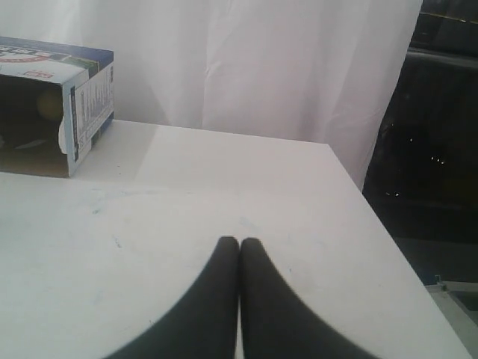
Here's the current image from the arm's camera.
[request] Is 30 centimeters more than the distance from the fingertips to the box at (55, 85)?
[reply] no
